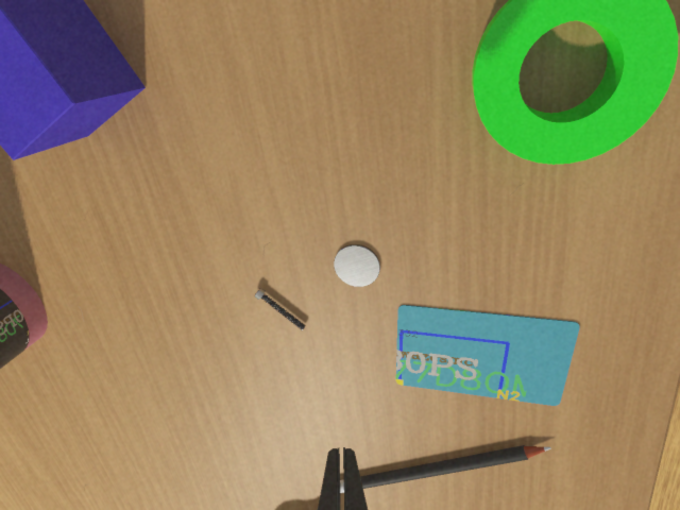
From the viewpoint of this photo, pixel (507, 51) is 15.1 centimetres away.
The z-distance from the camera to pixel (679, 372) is 21.2 centimetres.
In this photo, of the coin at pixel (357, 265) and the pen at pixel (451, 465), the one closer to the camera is the coin.
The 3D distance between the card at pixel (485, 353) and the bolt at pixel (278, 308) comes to 11.1 centimetres.
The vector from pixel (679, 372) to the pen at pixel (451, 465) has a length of 13.0 centimetres.
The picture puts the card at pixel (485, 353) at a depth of 23.1 centimetres.
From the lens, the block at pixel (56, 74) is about 16.7 centimetres away.
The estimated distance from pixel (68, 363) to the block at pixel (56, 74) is 22.5 centimetres.
